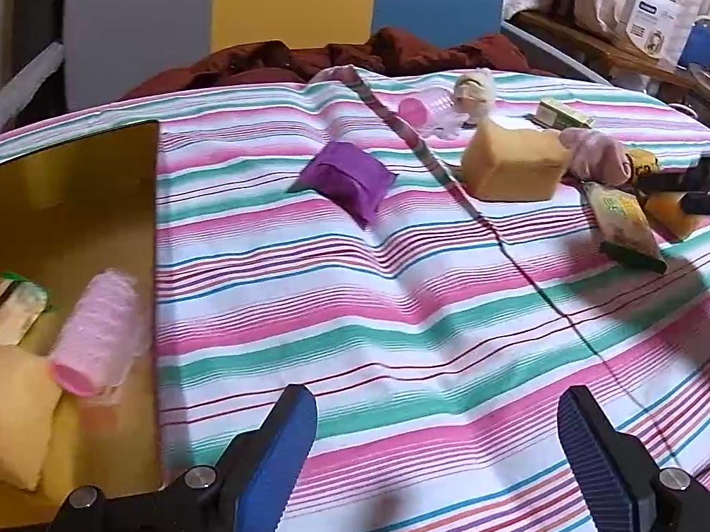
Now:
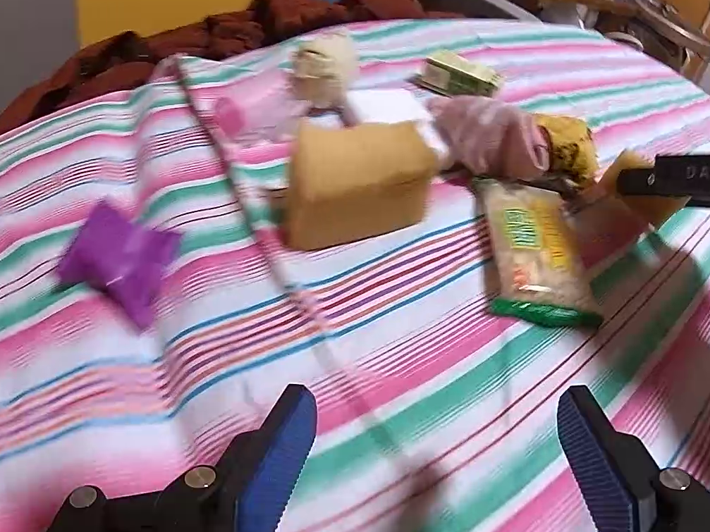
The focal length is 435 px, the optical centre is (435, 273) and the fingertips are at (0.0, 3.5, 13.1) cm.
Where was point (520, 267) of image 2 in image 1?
[615, 227]
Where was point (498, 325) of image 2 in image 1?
[602, 258]
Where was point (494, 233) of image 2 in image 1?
[597, 211]
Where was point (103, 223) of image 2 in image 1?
[347, 150]
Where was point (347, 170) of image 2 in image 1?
[516, 150]
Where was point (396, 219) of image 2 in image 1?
[537, 194]
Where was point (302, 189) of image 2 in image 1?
[491, 156]
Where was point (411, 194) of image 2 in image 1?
[549, 178]
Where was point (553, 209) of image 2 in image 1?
[633, 203]
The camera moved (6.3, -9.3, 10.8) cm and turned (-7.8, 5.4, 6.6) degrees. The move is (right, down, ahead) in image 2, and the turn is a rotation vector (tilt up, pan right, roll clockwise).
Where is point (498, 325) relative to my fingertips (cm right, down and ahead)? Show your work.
In image 1: (602, 258)
Lens distortion: small
With the camera's turn undone = (602, 258) rotated by (7.8, -5.4, -6.6) degrees = (553, 183)
Parallax in y = 183 - 325 = -142 px
Pixels from centre = 183 - 273 = -90 px
Depth = (focal length · move down - pixels from centre · move ahead) / parallax = (435 · (-9.3) - (-90) · 10.8) / (-142) = (-4045.5 - (-972)) / (-142) = -3073.5 / (-142) = 21.6 cm
Right of the camera = (x - centre x) · depth / focal length = (498 - 435) · 21.6 / 435 = 3.1 cm
Down from the camera = (y - centre y) · depth / focal length = (325 - 273) · 21.6 / 435 = 2.6 cm
From the fingertips = (right, down, depth) - fingertips = (3.1, 2.6, 21.6) - (0.0, 3.5, 13.1) = (3.1, -0.9, 8.5) cm
Between the fingers? no
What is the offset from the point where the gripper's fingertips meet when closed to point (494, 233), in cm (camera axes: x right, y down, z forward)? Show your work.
In image 1: (597, 211)
Lens distortion: too large to triangulate
Depth ≈ 24.0 cm
Right of the camera = (x - centre x) · depth / focal length = (494 - 435) · 24.0 / 435 = 3.3 cm
Down from the camera = (y - centre y) · depth / focal length = (233 - 273) · 24.0 / 435 = -2.2 cm
From the fingertips = (right, down, depth) - fingertips = (3.3, -2.2, 24.0) - (0.0, 3.5, 13.1) = (3.3, -5.7, 10.9) cm
Between the fingers? no
